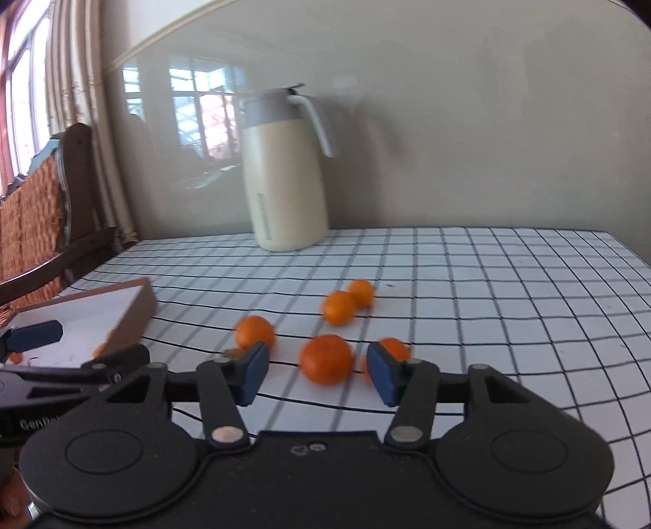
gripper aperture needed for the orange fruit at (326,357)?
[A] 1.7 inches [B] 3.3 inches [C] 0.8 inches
A
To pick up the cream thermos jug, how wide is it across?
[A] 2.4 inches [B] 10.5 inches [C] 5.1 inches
C
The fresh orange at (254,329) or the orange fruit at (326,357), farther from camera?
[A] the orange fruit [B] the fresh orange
B
